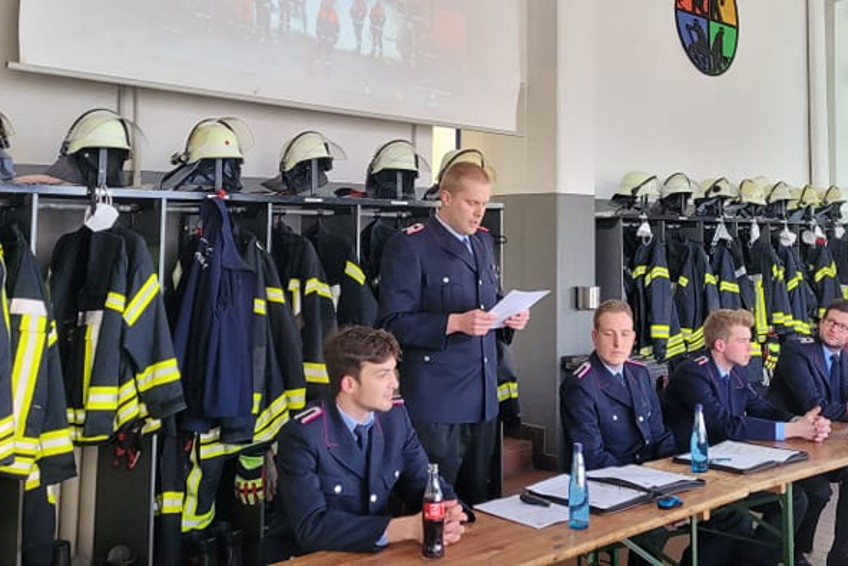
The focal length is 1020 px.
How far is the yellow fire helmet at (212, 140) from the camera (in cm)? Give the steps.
Edges: (171, 156), (248, 152)
Real size: about 32.9 cm
Size in the image = sqrt((248 - 171)^2 + (156 - 152)^2) = 77 px
Distance from the camera = focal length * real size / size in the image = 1020 * 32.9 / 77 = 435.8 cm
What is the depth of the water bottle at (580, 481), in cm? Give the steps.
Edges: (579, 443), (578, 530)
Real size: about 23.8 cm
Size in the image = sqrt((579 - 578)^2 + (530 - 443)^2) = 87 px
Distance from the camera = focal length * real size / size in the image = 1020 * 23.8 / 87 = 279.0 cm
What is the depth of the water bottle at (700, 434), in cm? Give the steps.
Edges: (699, 403), (699, 474)
Real size: about 24.0 cm
Size in the image = 474 - 403 = 71 px
Distance from the camera = focal length * real size / size in the image = 1020 * 24.0 / 71 = 344.8 cm
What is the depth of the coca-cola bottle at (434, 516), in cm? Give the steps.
Edges: (434, 463), (434, 558)
Real size: about 23.5 cm
Size in the image = 558 - 463 = 95 px
Distance from the camera = focal length * real size / size in the image = 1020 * 23.5 / 95 = 252.3 cm
